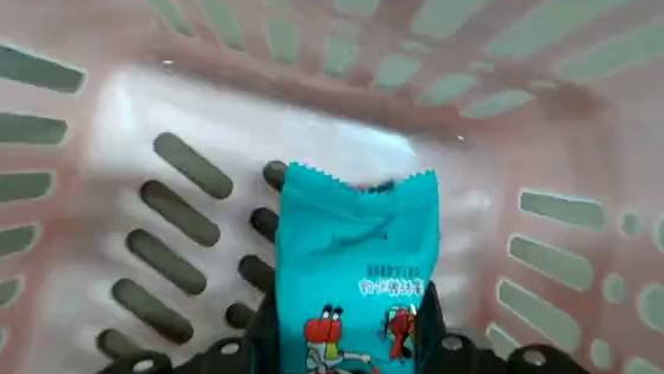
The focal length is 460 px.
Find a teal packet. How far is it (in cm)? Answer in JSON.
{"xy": [357, 249], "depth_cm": 13.9}
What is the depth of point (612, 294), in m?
0.116
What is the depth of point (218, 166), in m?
0.171
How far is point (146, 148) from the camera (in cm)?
16.7
